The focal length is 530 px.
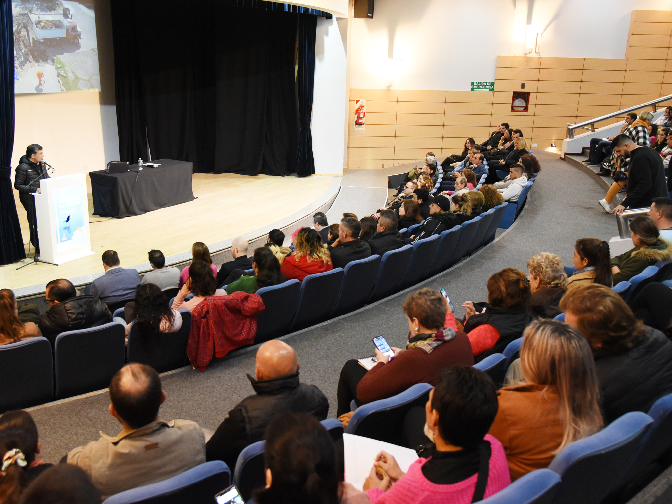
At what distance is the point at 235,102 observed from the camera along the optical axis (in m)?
12.8

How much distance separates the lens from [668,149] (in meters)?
7.55

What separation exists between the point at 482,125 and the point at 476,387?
1325 centimetres

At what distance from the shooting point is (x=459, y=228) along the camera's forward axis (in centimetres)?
536

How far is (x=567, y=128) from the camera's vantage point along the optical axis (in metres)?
12.9

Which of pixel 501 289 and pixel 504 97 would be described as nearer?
pixel 501 289

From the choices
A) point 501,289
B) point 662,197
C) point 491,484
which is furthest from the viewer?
point 662,197

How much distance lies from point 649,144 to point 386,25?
7330 mm

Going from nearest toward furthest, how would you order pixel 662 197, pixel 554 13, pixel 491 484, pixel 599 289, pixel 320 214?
pixel 491 484 → pixel 599 289 → pixel 662 197 → pixel 320 214 → pixel 554 13

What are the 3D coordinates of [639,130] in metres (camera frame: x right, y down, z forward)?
(4.63, -1.85, 8.18)

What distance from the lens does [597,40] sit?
13.1m

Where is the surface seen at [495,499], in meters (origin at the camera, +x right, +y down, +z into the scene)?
(0.43, 0.67, 1.45)

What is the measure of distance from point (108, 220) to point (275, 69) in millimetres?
5901

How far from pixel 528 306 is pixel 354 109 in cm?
1135

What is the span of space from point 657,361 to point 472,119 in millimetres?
12513

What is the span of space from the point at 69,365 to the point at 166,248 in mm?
4042

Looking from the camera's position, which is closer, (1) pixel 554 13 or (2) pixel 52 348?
(2) pixel 52 348

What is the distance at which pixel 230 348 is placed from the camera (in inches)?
146

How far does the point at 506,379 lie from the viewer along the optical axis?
254 centimetres

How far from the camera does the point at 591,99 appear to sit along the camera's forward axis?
44.1 feet

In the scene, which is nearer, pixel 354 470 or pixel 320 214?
pixel 354 470

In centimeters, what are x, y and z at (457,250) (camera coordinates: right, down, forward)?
(130, -2, 572)

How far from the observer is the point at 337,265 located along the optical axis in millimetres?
4591
